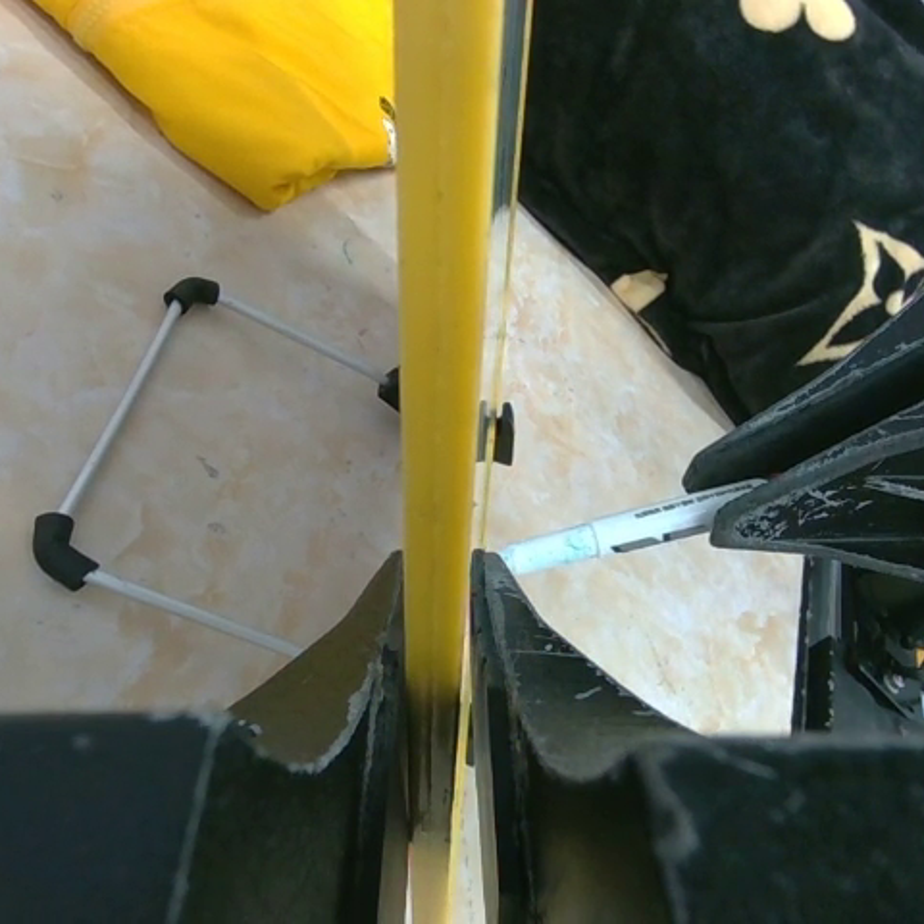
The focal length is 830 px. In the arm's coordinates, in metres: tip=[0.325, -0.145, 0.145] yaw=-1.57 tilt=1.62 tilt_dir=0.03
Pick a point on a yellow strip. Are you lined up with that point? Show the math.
Yellow strip: at (437, 489)
Where the gripper would land if lowered vertically: (176, 815)
Gap right in the picture ≈ -0.034 m (measured in the arm's xy plane; from this camera angle, the point appears right of the landing spot)
Gap up in the picture ≈ -0.036 m (measured in the arm's xy plane; from this camera angle, the point appears above the landing spot)
Picture right, in the arm's axes = (cos(yaw), sin(yaw)) = (cos(-1.57), sin(-1.57)) = (0.001, -1.000)
Picture up, in the arm's axes = (-sin(yaw), cos(yaw)) = (1.000, 0.001)
Move = gap right * picture right + gap up * picture up = -0.034 * (0.001, -1.000) + (-0.036) * (1.000, 0.001) = (-0.036, 0.034) m
Target = tip + move = (0.325, -0.145) + (-0.036, 0.034) = (0.289, -0.111) m
Distance to move = sqrt((-0.036)^2 + 0.034^2) = 0.050 m
Lined up (within 0.02 m)? 0.050 >= 0.02, so no
